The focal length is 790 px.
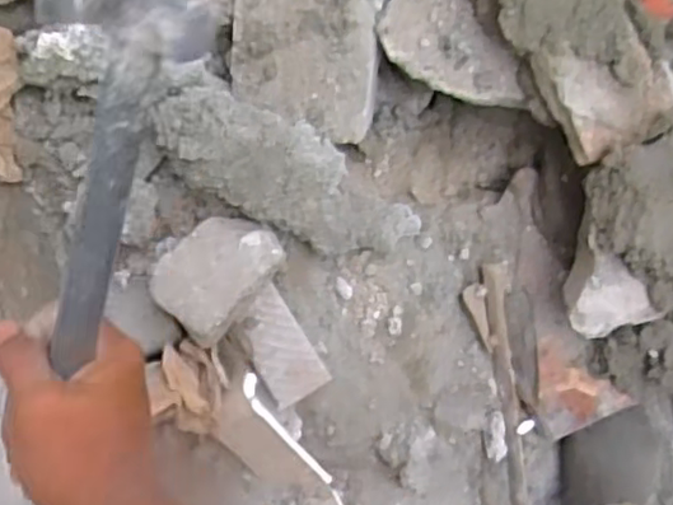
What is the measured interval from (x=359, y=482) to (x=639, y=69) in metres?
0.485

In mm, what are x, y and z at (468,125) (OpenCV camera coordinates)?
(137, -131, 799)

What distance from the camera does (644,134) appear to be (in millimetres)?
630

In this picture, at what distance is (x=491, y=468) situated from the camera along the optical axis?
2.790ft

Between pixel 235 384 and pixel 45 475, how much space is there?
14.22 inches

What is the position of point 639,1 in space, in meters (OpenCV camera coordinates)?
(0.275, -0.227, 0.693)

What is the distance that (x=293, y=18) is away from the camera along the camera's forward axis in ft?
2.355

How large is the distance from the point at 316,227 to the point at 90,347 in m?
0.347

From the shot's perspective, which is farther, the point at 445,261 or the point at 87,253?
the point at 445,261

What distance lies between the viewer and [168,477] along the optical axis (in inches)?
30.04

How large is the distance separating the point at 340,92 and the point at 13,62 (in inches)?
11.41

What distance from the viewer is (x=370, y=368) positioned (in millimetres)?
777

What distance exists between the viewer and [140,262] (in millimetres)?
774

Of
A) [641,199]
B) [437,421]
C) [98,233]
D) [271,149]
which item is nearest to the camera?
[98,233]

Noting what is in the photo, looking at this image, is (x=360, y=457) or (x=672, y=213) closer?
(x=672, y=213)

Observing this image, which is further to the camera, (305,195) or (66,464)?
(305,195)

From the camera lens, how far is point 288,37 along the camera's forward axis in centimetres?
72.8

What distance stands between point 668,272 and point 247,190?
366 mm

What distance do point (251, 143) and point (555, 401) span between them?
15.57 inches

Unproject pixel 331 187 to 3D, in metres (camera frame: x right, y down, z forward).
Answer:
(-0.004, -0.061, 0.737)

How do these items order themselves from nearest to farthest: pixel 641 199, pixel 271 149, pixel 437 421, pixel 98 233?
pixel 98 233, pixel 641 199, pixel 271 149, pixel 437 421

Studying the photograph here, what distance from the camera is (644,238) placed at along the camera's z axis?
2.103ft

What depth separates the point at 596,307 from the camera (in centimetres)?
67.6
